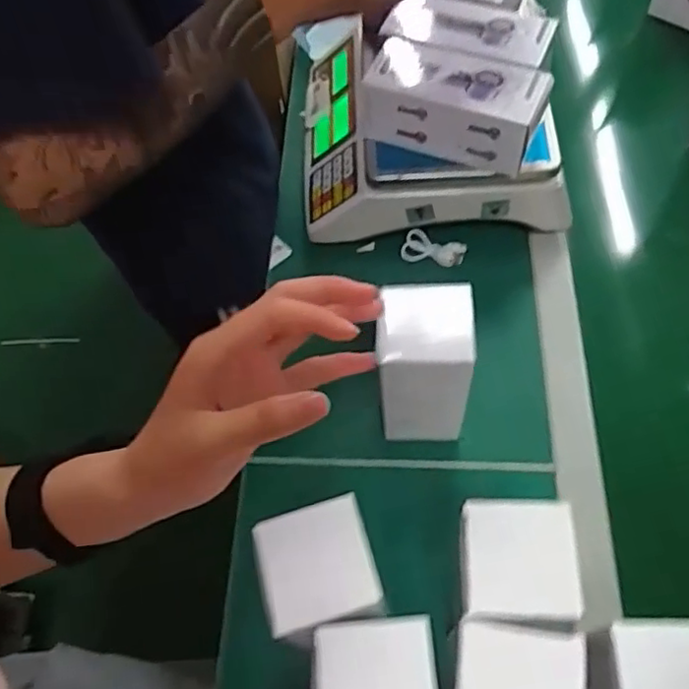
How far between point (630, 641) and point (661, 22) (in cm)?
87.6

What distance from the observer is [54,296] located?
1768 millimetres

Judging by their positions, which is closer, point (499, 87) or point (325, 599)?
point (325, 599)

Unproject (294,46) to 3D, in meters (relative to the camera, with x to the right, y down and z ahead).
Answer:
(-0.068, -0.408, 0.878)

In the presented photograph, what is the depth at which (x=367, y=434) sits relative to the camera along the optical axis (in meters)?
0.628

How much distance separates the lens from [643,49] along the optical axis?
3.212 feet

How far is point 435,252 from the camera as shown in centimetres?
72.1

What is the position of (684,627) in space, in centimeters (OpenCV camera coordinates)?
(20.7, 17.2, 38.9)

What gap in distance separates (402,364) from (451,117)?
253mm

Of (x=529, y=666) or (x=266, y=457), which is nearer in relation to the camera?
(x=529, y=666)

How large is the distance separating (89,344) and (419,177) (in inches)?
53.03

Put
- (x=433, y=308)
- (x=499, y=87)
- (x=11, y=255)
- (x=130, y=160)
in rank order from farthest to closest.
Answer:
(x=11, y=255), (x=499, y=87), (x=433, y=308), (x=130, y=160)

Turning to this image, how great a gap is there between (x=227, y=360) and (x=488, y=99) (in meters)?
0.421

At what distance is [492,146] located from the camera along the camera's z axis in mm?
604

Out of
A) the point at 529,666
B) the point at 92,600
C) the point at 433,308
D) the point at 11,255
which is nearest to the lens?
the point at 529,666

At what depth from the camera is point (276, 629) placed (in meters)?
0.406

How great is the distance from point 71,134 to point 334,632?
0.355 metres

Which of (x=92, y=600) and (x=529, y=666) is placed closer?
(x=529, y=666)

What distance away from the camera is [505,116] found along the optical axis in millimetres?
572

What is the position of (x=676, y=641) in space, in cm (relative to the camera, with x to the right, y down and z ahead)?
(20.1, 17.9, 38.8)

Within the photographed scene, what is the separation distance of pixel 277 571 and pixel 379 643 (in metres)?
0.079

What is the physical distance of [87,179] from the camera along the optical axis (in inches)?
17.17

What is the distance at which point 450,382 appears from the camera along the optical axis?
50.8cm
